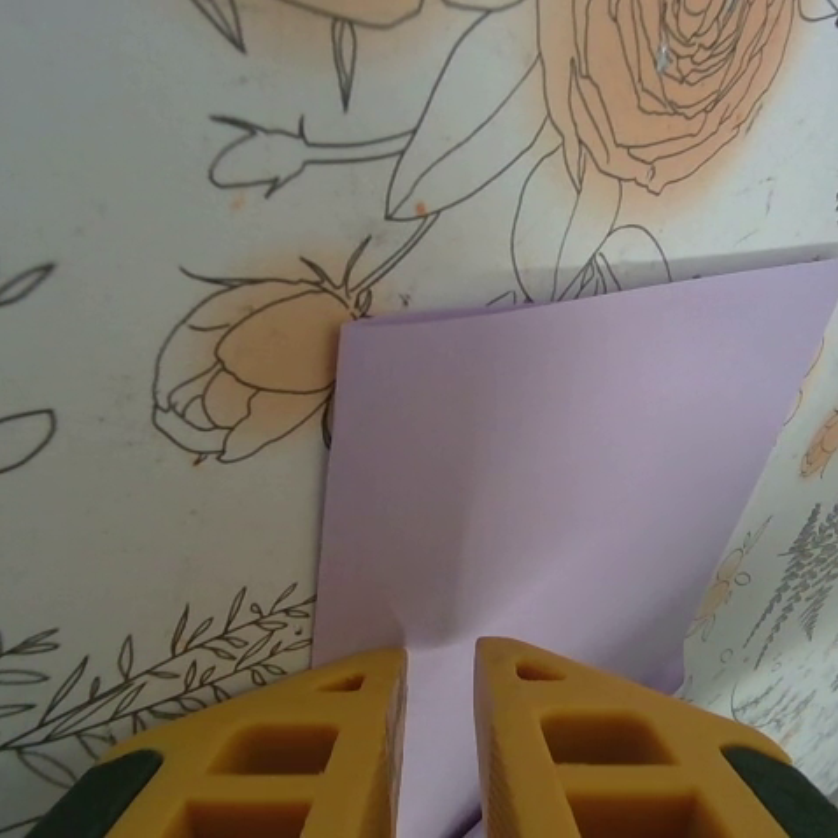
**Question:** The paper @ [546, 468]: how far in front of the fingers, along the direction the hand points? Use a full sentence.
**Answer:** In the gripper's forward direction, the gap from the tips to the paper @ [546, 468] measures 0.9 cm.

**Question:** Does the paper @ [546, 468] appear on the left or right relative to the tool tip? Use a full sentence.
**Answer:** Compared with the jaws, the paper @ [546, 468] is off to the right.

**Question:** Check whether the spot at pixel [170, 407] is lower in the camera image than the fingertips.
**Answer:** No.

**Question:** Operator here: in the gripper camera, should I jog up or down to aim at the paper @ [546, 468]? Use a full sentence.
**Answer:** Pointing the TCP at the paper @ [546, 468] means moving it in the image up.

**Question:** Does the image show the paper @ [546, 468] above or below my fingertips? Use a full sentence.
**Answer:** In the image, the paper @ [546, 468] is above the fingertips.

